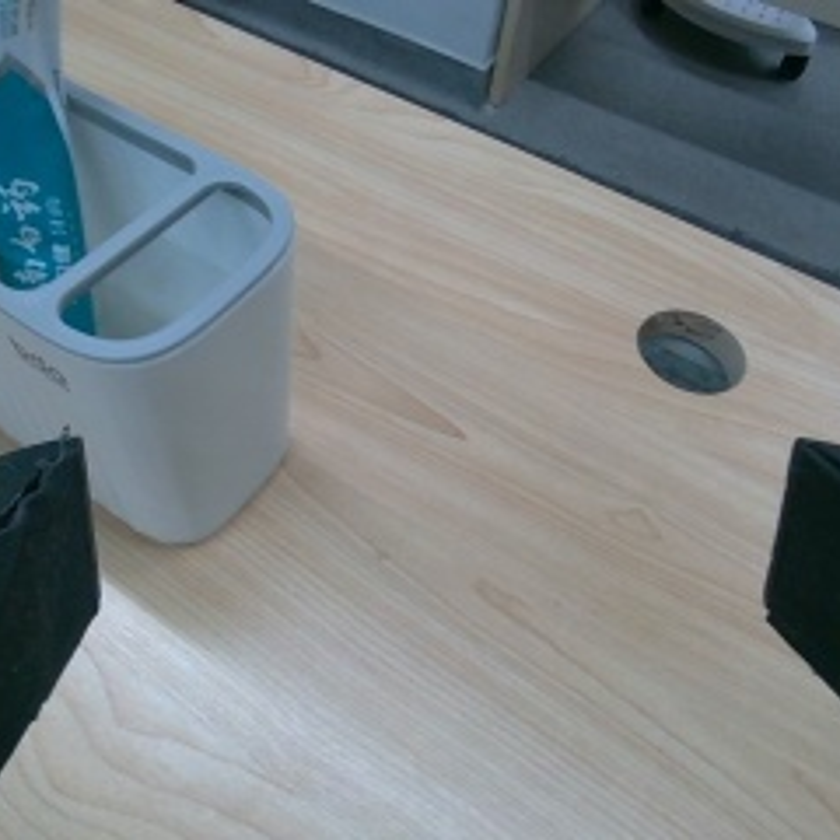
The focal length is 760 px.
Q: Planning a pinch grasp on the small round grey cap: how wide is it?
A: 4.9cm
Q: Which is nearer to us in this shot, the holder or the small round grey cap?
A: the holder
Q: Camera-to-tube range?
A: 22.0cm
